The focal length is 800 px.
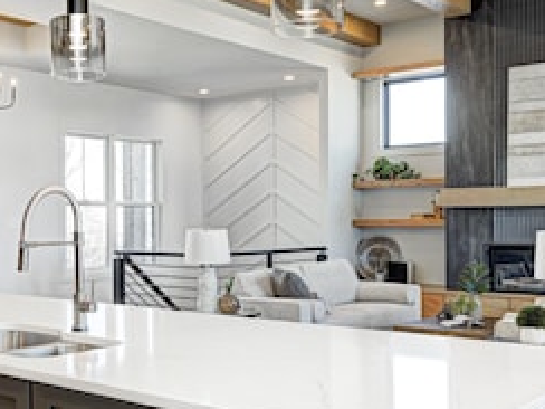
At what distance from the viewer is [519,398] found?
173 cm

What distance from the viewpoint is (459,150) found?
8510 millimetres

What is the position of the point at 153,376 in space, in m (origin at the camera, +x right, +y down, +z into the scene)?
(-0.29, 0.41, 1.87)

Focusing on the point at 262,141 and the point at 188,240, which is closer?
the point at 188,240

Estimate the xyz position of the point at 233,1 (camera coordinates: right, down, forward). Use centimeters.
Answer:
(-35, -172, 685)

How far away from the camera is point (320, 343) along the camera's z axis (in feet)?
7.82

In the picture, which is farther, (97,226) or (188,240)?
(97,226)

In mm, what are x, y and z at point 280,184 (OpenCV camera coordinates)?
(60, -250, 10225)

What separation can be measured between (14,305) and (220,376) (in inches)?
66.6

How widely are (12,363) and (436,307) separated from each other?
7066mm

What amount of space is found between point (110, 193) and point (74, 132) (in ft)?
3.03

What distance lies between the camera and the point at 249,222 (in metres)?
10.5

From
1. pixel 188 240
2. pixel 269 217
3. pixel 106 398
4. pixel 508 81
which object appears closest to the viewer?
pixel 106 398

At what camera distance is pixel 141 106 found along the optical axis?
983cm

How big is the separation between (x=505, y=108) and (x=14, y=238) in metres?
5.14

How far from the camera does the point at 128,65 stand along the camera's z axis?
8245 millimetres

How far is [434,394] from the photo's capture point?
1749mm

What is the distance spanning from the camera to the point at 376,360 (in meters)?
2.12

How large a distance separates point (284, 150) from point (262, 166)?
0.36 meters

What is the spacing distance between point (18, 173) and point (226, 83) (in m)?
2.81

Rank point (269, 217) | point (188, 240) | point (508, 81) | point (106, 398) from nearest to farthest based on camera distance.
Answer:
1. point (106, 398)
2. point (188, 240)
3. point (508, 81)
4. point (269, 217)

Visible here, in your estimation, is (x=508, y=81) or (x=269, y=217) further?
(x=269, y=217)

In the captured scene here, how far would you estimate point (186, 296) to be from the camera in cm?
876
